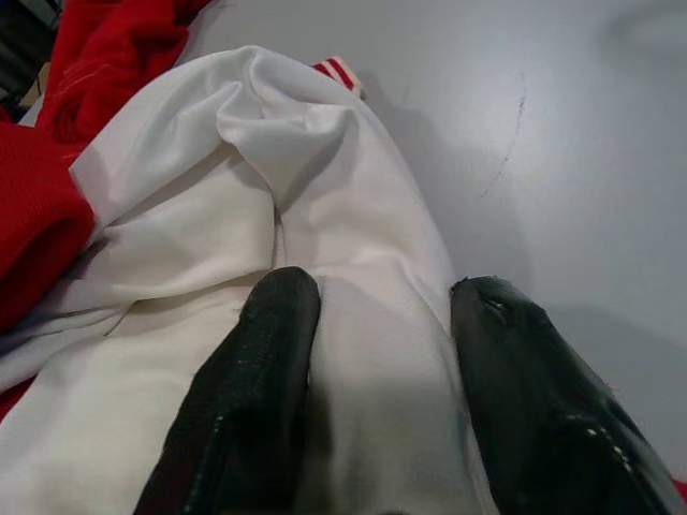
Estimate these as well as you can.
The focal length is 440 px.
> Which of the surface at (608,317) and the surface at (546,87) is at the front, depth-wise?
The surface at (608,317).
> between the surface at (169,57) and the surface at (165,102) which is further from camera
The surface at (169,57).
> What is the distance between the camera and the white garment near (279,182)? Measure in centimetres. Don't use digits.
Twelve centimetres.
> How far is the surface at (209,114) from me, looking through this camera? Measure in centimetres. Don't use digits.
Twelve centimetres.
